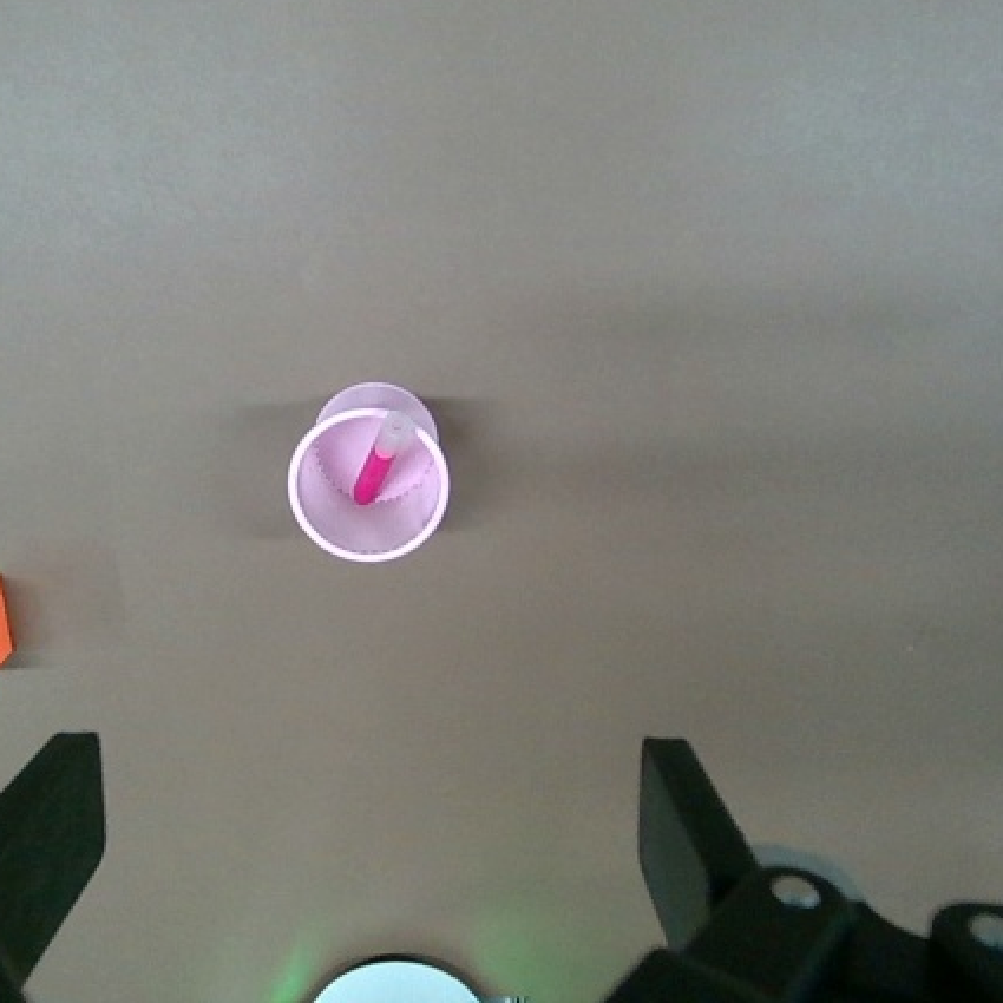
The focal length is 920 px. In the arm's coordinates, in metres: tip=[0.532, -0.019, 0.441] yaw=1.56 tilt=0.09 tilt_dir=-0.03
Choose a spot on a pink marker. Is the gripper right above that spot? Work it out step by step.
Pink marker: pixel (392, 437)
Going straight down, the gripper lands at: (415, 423)
Error right in the picture ≈ -0.010 m
Error up in the picture ≈ 0.008 m
Picture right, in the arm's axes = (cos(yaw), sin(yaw)) = (cos(1.56), sin(1.56)) = (0.011, 1.000)
Picture up, in the arm's axes = (-sin(yaw), cos(yaw)) = (-1.000, 0.011)
Move = error right * picture right + error up * picture up = -0.010 * (0.011, 1.000) + 0.008 * (-1.000, 0.011) = (-0.008, -0.010) m
New position = tip + move = (0.532, -0.019) + (-0.008, -0.010) = (0.524, -0.029) m
Length of the move = sqrt((-0.008)^2 + (-0.010)^2) = 0.013 m
Lined up (within 0.02 m)? 0.013 < 0.02, so yes
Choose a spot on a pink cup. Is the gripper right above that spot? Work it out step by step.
Pink cup: pixel (388, 529)
Going straight down, the gripper lands at: (415, 423)
Error right in the picture ≈ -0.016 m
Error up in the picture ≈ -0.057 m
Picture right, in the arm's axes = (cos(yaw), sin(yaw)) = (cos(1.56), sin(1.56)) = (0.011, 1.000)
Picture up, in the arm's axes = (-sin(yaw), cos(yaw)) = (-1.000, 0.011)
Move = error right * picture right + error up * picture up = -0.016 * (0.011, 1.000) + (-0.057) * (-1.000, 0.011) = (0.057, -0.017) m
New position = tip + move = (0.532, -0.019) + (0.057, -0.017) = (0.589, -0.036) m
Length of the move = sqrt(0.057^2 + (-0.017)^2) = 0.059 m
Lined up (within 0.02 m)? 0.059 >= 0.02, so no
